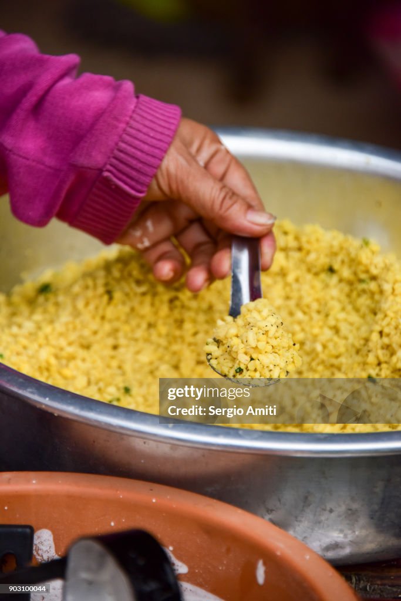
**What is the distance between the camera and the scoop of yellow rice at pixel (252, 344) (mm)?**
549 millimeters

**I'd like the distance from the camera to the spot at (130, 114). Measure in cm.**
60.9 centimeters

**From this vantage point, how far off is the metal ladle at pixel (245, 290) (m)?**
0.600 meters

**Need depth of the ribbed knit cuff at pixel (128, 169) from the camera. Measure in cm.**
61.4 centimeters

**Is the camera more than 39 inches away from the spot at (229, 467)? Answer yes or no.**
No

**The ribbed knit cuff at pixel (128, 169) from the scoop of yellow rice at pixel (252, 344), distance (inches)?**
5.7 inches

